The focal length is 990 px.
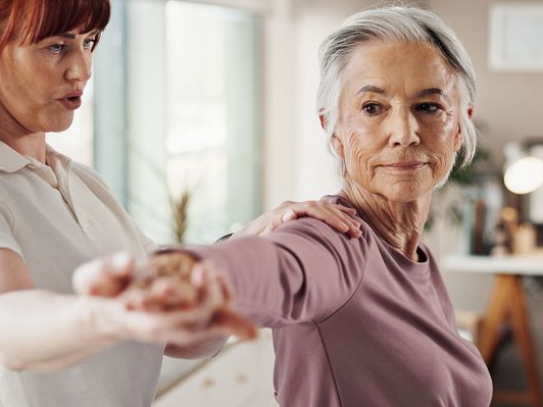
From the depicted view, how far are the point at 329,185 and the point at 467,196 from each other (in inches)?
28.3

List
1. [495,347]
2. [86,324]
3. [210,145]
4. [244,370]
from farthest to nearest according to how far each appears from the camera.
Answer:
[495,347]
[210,145]
[244,370]
[86,324]

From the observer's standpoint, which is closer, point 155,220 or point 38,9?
point 38,9

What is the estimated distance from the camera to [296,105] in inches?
166

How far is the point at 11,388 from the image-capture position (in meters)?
1.15

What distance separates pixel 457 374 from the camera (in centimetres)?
123

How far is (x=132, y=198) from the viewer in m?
3.16

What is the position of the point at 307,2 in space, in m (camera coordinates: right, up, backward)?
(0.15, 0.83, -4.07)

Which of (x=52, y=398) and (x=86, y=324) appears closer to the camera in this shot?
(x=86, y=324)

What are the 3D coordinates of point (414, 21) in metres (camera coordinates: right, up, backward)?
(0.18, 0.23, -1.25)

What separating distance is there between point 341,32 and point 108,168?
1898 mm

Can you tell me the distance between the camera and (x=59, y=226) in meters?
1.22

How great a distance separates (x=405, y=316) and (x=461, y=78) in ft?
1.10

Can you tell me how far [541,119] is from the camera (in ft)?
15.2

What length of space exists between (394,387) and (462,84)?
1.37ft

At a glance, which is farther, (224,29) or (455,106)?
(224,29)

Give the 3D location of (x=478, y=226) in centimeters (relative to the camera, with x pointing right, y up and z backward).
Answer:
(92, -10, -443)

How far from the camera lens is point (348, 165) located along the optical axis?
1.29 m

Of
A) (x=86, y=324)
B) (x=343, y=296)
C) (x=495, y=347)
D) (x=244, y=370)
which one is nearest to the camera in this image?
(x=86, y=324)

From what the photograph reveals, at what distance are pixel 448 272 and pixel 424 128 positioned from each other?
3723 millimetres

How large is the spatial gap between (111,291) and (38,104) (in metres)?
0.58

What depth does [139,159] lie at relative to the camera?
3.20 m

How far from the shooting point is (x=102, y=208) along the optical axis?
136cm
